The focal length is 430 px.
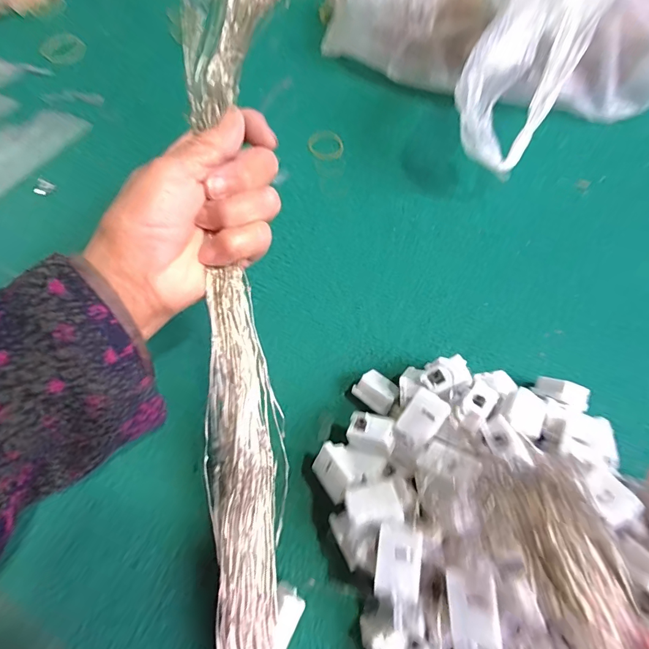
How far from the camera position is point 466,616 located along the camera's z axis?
17.5 cm

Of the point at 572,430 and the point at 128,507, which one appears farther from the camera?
the point at 128,507

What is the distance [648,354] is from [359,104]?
32.3cm

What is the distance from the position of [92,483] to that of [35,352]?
111 mm

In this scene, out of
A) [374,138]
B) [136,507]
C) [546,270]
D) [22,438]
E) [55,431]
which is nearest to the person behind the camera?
[22,438]

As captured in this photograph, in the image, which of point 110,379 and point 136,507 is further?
point 136,507

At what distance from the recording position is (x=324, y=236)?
13.36 inches

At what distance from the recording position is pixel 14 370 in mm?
188

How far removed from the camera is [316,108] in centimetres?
40.8

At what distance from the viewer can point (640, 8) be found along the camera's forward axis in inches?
13.32

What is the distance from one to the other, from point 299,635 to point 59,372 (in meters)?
0.183

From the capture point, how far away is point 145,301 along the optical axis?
22.3cm

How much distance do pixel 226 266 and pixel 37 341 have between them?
3.74 inches

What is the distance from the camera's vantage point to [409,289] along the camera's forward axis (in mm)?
321

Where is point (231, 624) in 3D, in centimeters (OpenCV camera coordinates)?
(-4.5, 14.5, 20.5)

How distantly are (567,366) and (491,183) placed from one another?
16.6 centimetres

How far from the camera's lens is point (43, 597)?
238 mm

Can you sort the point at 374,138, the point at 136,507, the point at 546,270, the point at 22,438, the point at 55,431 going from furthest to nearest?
the point at 374,138 → the point at 546,270 → the point at 136,507 → the point at 55,431 → the point at 22,438

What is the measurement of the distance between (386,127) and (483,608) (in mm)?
370

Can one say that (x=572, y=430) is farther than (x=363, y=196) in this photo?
No

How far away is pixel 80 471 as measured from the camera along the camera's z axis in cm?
23.4

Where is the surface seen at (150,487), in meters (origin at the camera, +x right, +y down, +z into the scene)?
(-0.108, 0.101, 0.263)

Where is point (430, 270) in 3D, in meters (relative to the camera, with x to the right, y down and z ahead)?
(0.081, -0.042, 0.327)
